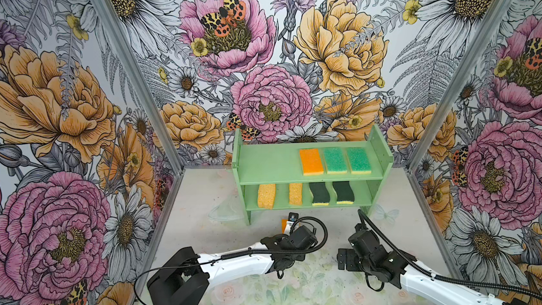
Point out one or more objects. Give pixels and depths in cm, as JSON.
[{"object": "orange scrub sponge top", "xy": [312, 165], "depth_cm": 84.2}]
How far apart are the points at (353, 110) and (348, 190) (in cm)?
36.1
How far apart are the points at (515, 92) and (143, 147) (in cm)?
128.1
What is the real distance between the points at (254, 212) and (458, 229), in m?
0.822
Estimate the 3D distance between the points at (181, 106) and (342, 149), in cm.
69.1
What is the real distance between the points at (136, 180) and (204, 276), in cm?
66.8
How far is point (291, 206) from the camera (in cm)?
93.0
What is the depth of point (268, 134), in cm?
114.6
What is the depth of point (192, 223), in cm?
103.4
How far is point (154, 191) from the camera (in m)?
1.057
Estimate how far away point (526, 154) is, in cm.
69.1
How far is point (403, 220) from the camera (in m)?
1.039
